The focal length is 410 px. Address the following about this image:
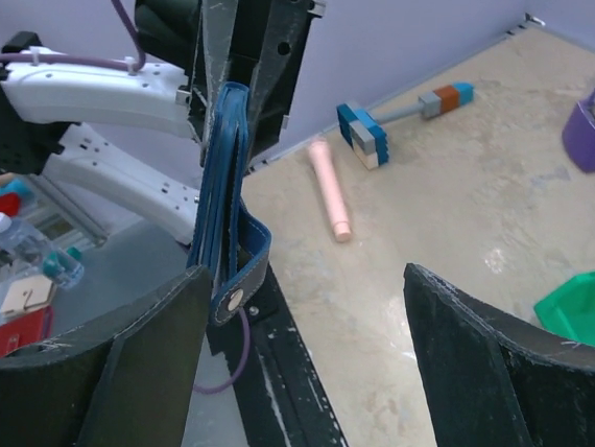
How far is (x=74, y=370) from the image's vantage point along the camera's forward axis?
0.064 metres

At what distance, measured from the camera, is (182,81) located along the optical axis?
384 mm

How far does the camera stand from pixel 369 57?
82.8 cm

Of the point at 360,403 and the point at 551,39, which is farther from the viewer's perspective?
the point at 551,39

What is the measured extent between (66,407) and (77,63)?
42.3 cm

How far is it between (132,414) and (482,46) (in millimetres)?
1027

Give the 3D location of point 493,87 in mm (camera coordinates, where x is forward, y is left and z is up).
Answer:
(763, -372, 259)

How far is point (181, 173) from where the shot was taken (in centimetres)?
85.8

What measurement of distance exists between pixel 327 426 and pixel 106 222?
610 millimetres

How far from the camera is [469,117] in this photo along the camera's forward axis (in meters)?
0.734

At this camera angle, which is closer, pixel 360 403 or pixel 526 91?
pixel 360 403

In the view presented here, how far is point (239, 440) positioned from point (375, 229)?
13.96 inches

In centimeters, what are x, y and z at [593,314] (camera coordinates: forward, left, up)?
(46.2, -34.5, -10.6)

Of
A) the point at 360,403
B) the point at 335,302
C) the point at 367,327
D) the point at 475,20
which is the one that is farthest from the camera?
the point at 475,20

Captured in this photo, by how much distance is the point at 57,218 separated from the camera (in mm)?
960

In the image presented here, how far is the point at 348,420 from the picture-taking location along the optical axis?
1.605 feet

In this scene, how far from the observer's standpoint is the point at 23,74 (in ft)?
1.261

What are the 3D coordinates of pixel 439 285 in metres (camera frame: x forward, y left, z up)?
(0.114, -0.040, -0.017)

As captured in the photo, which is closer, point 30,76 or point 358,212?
point 30,76

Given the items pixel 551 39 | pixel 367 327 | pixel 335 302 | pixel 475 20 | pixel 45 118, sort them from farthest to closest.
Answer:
pixel 475 20, pixel 551 39, pixel 335 302, pixel 367 327, pixel 45 118

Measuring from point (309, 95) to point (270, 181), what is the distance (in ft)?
0.646

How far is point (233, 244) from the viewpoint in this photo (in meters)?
0.182

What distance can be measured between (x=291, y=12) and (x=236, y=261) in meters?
0.154
